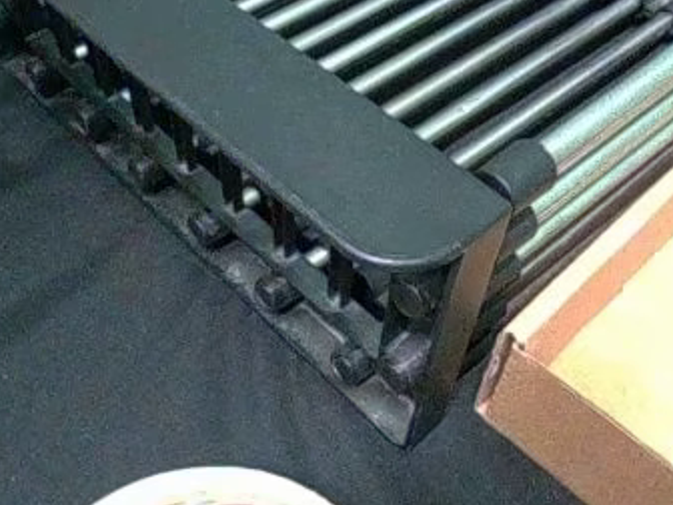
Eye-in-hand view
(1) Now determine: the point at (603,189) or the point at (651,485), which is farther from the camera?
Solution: The point at (603,189) sits farther back.
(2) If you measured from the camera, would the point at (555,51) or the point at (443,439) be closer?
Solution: The point at (443,439) is closer.
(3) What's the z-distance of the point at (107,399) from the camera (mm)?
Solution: Somewhere near 214 millimetres.
